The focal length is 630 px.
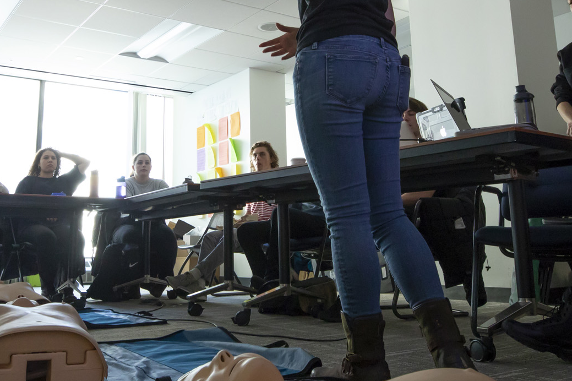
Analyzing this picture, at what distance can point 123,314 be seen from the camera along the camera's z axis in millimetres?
2928

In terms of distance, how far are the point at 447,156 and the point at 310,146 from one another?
0.75 m

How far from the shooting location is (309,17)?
1.39m

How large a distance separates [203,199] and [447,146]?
1.67m

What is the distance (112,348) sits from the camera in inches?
72.2

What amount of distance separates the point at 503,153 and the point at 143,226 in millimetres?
2548

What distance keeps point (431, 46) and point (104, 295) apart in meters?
3.38

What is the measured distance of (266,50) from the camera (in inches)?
65.3

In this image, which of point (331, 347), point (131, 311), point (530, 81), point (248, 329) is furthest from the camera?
point (530, 81)

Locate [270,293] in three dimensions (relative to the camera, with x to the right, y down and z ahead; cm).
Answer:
(-8, 42, 271)

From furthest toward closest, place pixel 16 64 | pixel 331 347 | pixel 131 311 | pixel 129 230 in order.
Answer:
pixel 16 64 → pixel 129 230 → pixel 131 311 → pixel 331 347

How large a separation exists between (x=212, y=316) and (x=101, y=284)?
109cm

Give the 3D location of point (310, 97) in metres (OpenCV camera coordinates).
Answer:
(0.05, -0.20, 1.33)

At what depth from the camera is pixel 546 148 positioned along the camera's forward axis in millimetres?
1849

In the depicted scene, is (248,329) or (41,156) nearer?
(248,329)

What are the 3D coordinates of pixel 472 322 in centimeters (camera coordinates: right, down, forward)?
(60, 42, 219)

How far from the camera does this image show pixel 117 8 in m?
5.59

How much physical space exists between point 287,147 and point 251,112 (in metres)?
0.94

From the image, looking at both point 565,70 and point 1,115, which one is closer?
point 565,70

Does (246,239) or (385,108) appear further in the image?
(246,239)

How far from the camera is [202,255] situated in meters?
5.05

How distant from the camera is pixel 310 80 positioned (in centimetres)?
133

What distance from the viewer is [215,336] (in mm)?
2079
